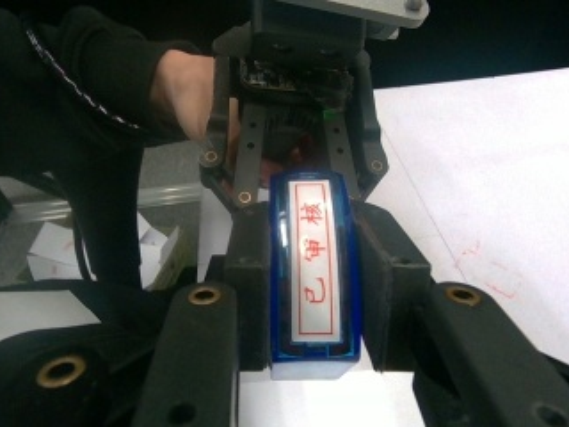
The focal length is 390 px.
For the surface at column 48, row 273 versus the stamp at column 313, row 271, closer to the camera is the stamp at column 313, row 271.
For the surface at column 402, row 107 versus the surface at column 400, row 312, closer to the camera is the surface at column 400, row 312.
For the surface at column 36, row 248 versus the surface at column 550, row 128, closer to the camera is the surface at column 550, row 128.
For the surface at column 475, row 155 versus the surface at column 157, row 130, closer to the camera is the surface at column 157, row 130.
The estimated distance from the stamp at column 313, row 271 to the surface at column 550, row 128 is 17.4 inches.
